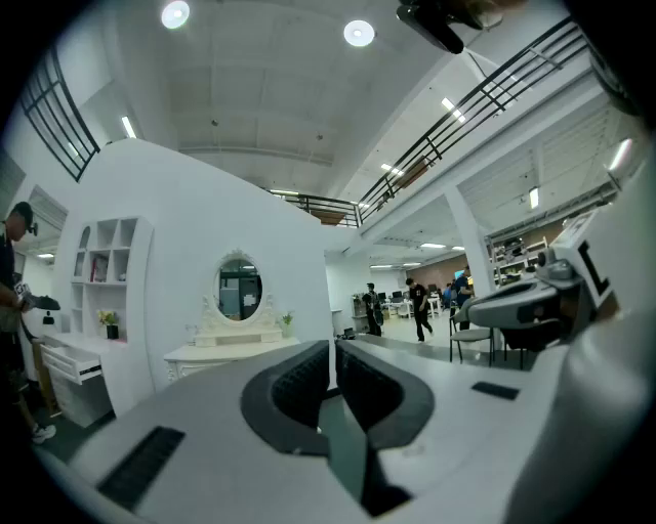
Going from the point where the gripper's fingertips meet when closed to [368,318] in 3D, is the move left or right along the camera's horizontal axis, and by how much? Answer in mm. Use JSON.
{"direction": "right", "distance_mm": 1003}

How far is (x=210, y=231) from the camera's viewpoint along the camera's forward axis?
4.268 feet

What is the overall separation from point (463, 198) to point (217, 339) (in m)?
3.270

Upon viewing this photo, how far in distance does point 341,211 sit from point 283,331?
11.559 ft

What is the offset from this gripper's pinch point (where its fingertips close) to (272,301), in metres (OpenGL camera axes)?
(-0.542, -0.296, -1.234)

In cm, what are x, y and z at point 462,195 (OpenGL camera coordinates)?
(194.8, 99.9, -174.6)

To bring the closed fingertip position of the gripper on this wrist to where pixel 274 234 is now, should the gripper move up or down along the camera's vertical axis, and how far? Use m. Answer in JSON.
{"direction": "up", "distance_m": 0.357}

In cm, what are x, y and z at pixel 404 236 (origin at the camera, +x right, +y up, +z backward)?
(212.8, 76.9, -415.0)

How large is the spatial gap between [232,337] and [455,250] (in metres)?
6.895

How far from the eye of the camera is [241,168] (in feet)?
15.558

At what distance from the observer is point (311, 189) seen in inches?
246.13

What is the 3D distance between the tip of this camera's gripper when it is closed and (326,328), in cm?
153.2

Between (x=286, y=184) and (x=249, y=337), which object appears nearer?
(x=249, y=337)

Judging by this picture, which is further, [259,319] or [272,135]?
[272,135]

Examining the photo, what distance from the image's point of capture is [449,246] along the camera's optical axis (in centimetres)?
493.2

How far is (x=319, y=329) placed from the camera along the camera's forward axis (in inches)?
58.32

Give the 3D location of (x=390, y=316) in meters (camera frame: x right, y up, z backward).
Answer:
(2.332, -2.089, -5.630)

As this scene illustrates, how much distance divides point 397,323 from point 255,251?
193.19 inches

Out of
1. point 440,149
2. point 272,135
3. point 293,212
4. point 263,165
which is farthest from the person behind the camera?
point 263,165

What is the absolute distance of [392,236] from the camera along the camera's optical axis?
158.25 inches

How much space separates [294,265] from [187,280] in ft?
3.477

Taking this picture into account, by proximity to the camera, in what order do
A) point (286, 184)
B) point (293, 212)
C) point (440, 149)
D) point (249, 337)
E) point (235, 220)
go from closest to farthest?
1. point (249, 337)
2. point (235, 220)
3. point (293, 212)
4. point (440, 149)
5. point (286, 184)

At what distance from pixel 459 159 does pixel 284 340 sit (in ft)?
10.149

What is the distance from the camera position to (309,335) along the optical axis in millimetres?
1422

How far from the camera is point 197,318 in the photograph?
41.47 inches

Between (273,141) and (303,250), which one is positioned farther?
(273,141)

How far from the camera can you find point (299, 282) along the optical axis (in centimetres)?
153.3
